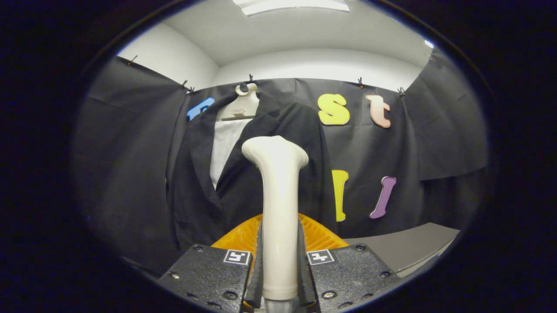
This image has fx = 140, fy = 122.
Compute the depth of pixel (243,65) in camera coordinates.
approx. 127.3cm
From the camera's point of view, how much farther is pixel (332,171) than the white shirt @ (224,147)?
approx. 36.0cm
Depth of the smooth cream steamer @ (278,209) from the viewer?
approx. 11.1cm
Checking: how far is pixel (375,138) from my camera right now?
approx. 65.5cm
